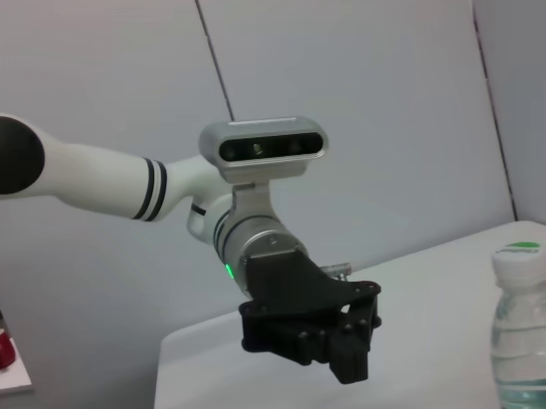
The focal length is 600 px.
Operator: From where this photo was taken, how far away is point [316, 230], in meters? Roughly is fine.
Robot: 0.93 m
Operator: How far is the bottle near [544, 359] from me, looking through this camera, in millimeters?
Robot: 346 mm
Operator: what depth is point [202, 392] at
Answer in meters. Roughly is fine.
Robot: 0.69 m
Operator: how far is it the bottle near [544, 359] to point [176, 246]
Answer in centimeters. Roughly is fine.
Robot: 62 cm
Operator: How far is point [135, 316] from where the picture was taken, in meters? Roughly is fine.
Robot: 0.89 m
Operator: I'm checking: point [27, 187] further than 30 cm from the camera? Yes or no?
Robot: yes
